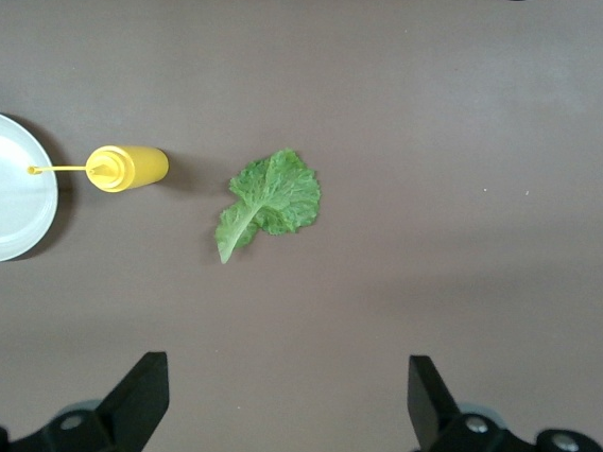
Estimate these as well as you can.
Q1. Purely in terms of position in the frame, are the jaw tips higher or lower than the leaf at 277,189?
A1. lower

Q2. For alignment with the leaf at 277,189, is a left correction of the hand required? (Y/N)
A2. Y

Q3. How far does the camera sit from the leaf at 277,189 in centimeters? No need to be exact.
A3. 56

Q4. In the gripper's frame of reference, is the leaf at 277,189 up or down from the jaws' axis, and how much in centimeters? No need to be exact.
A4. up by 5

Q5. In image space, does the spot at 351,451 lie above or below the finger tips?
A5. below

